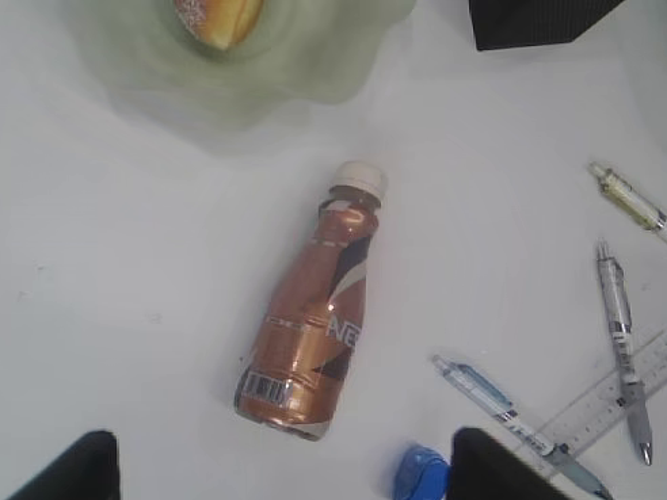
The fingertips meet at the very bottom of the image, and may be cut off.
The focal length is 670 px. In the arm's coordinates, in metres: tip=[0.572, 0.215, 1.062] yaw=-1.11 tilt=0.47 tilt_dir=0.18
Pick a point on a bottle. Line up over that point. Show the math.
Bottle: pixel (290, 384)
Going straight down, the gripper lands at: (211, 390)
Offset right in the picture ≈ 0.040 m
Offset up in the picture ≈ 0.007 m
Picture right, in the arm's axes = (cos(yaw), sin(yaw)) = (cos(-1.11), sin(-1.11)) = (0.445, -0.896)
Picture up, in the arm's axes = (-sin(yaw), cos(yaw)) = (0.896, 0.445)
Move = offset right × picture right + offset up × picture up = 0.040 × (0.445, -0.896) + 0.007 × (0.896, 0.445) = (0.024, -0.033) m
Goal = tip + move = (0.572, 0.215) + (0.024, -0.033) = (0.596, 0.182) m
Distance to move = √(0.024² + (-0.033)²) = 0.041 m
Lined up to begin with (within 0.02 m)? 0.041 ≥ 0.02, so no
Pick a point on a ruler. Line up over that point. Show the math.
Ruler: pixel (594, 412)
Going straight down, the gripper lands at: (211, 390)
Offset right in the picture ≈ 0.248 m
Offset up in the picture ≈ -0.014 m
Picture right, in the arm's axes = (cos(yaw), sin(yaw)) = (cos(-1.11), sin(-1.11)) = (0.445, -0.896)
Picture up, in the arm's axes = (-sin(yaw), cos(yaw)) = (0.896, 0.445)
Move = offset right × picture right + offset up × picture up = 0.248 × (0.445, -0.896) + (-0.014) × (0.896, 0.445) = (0.098, -0.228) m
Goal = tip + move = (0.572, 0.215) + (0.098, -0.228) = (0.670, -0.013) m
Distance to move = √(0.098² + (-0.228)²) = 0.248 m
Lined up to begin with (within 0.02 m)? 0.248 ≥ 0.02, so no
